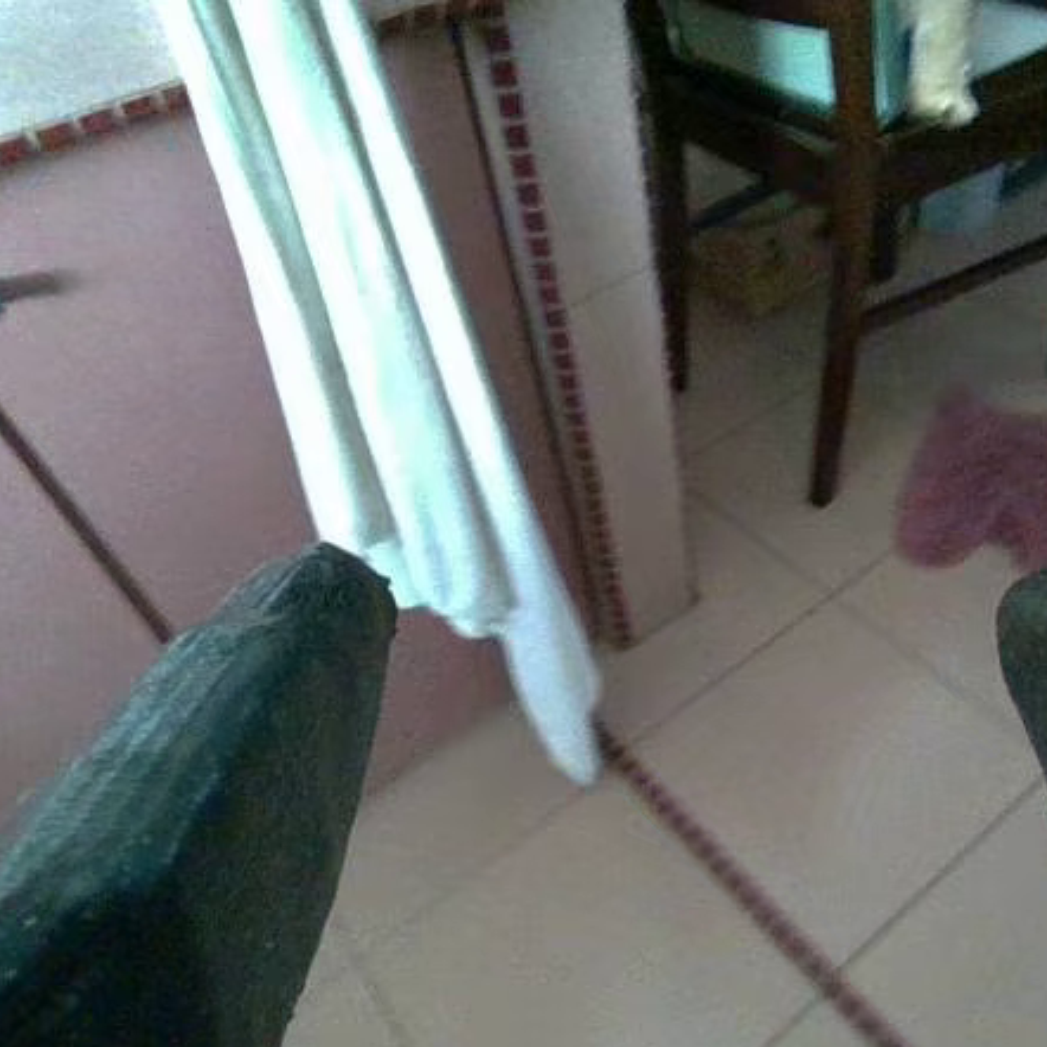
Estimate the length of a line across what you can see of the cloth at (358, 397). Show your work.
Real size ≈ 12.2 cm
Edges: (287, 423), (479, 355)
Size in the image = √((479 - 287)² + (423 - 355)²) = 204 px
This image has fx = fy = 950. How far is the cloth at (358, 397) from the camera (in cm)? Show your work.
Distance from the camera = focal length · real size / size in the image = 950 · 12.2 / 204 = 56.8 cm
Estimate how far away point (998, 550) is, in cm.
111.2
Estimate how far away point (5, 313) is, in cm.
52.4
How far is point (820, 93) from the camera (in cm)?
85.4
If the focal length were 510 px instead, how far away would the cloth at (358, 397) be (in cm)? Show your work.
Distance from the camera = focal length · real size / size in the image = 510 · 12.2 / 204 = 30.5 cm
